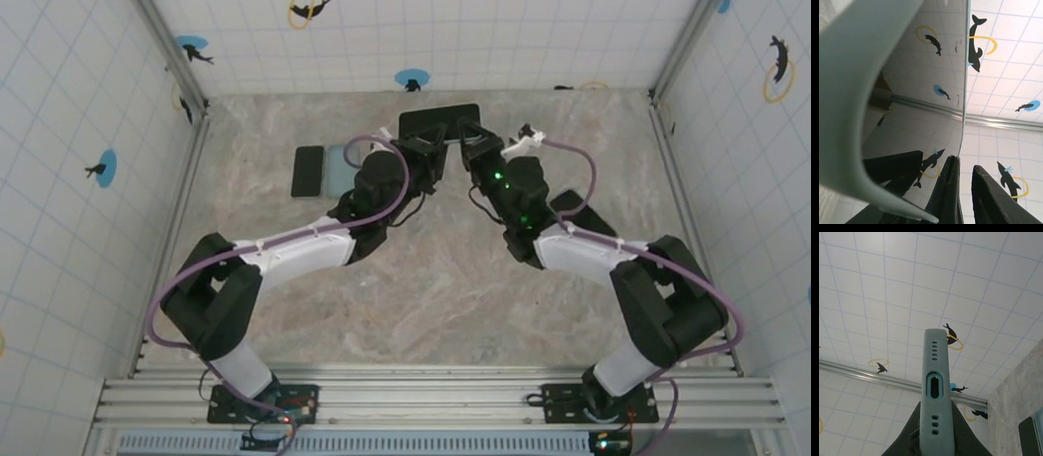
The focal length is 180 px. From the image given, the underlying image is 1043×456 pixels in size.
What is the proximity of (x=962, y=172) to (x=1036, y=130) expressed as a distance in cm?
36.6

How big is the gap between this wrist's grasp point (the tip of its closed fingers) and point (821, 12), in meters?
0.43

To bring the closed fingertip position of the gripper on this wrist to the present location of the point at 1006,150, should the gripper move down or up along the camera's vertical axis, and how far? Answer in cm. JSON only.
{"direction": "down", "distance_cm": 12.3}

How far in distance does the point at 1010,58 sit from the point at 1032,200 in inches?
19.82

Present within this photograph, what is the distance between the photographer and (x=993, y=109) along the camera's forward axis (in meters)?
0.71

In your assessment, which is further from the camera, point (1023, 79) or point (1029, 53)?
point (1023, 79)

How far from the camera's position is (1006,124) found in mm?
750

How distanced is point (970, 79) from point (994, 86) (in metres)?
0.09

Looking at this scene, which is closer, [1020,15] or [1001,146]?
[1020,15]

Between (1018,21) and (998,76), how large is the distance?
0.18m

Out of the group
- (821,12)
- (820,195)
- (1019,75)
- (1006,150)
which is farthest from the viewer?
(1006,150)

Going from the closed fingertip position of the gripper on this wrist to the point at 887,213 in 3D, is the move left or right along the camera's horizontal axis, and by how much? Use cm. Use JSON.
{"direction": "left", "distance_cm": 2.0}

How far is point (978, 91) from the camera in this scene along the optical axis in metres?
0.64

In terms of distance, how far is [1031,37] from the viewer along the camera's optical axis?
0.44 m

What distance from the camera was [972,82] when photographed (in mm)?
602

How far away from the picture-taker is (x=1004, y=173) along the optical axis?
0.67 m

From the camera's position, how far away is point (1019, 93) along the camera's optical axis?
0.61 m

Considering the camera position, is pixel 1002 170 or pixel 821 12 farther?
pixel 1002 170

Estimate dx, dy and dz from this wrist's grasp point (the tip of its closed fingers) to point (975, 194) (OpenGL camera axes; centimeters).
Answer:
(1.5, -0.6, 1.0)

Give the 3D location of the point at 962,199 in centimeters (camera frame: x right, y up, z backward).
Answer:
(11.0, -30.4, -62.6)

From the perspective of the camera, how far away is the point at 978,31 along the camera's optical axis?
44.4 cm

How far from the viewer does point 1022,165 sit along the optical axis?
27.19 inches

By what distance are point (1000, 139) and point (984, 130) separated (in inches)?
2.86

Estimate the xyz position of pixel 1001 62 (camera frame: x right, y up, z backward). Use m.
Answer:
(0.204, 0.142, -0.517)

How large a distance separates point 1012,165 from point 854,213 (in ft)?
1.92

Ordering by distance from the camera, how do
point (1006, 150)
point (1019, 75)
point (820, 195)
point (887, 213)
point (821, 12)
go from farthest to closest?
point (1006, 150), point (1019, 75), point (820, 195), point (821, 12), point (887, 213)

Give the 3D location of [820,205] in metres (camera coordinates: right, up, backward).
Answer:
(-0.274, -0.232, -0.463)
